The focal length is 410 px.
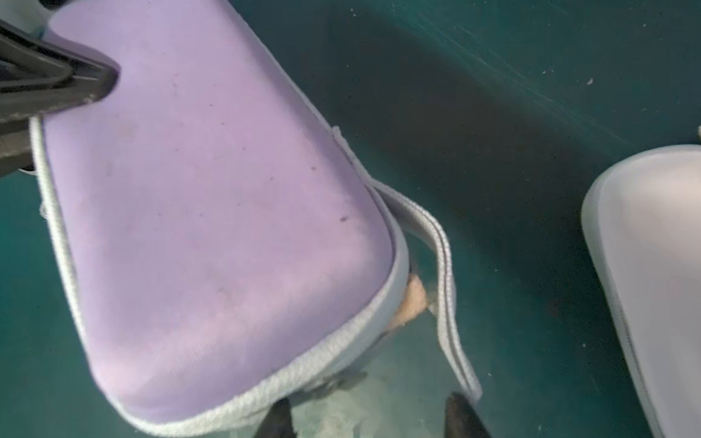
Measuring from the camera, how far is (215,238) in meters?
0.102

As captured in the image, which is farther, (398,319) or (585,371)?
(585,371)

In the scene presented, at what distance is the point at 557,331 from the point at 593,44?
5.80 inches

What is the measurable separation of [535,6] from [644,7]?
0.056m

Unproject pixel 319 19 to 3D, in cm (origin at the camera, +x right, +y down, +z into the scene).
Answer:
(-2.2, -13.1, 28.1)

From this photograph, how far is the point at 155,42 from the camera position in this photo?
0.143 meters

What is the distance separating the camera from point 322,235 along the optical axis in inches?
3.93

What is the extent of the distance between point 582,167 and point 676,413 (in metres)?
0.109

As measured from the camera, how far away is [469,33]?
0.800 ft

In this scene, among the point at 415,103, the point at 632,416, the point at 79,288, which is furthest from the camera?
the point at 415,103

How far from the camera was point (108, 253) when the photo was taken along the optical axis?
10.2 centimetres

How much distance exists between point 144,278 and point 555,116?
0.212 meters

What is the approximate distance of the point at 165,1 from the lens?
15.4cm

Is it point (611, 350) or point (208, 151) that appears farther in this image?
point (611, 350)

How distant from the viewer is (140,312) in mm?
93

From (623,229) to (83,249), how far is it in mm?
189

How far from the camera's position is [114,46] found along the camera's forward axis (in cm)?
14.3

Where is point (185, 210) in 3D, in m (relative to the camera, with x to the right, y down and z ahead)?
(-0.043, -0.002, 0.107)

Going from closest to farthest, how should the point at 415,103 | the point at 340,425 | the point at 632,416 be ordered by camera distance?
1. the point at 632,416
2. the point at 340,425
3. the point at 415,103

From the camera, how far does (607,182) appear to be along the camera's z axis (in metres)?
0.172

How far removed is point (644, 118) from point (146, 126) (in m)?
0.230

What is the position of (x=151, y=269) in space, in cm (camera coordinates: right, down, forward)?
(-4.7, 1.1, 9.9)

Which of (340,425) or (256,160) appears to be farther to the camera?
(340,425)
